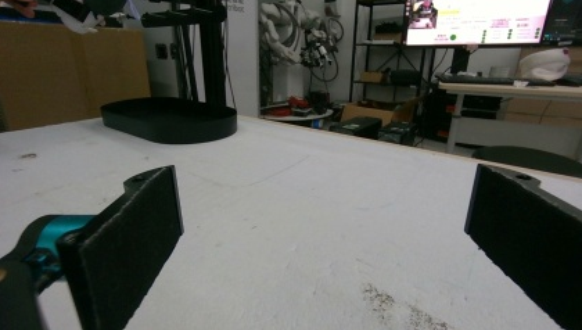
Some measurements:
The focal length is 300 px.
Does the spot at (x=82, y=126) appear closer to the camera than the spot at (x=581, y=131) in this picture? yes
what depth is the spot at (x=556, y=40) at
(in feet) 4.5 ft
What's the range from the camera to the spot at (x=457, y=92), in feet? 4.0 ft
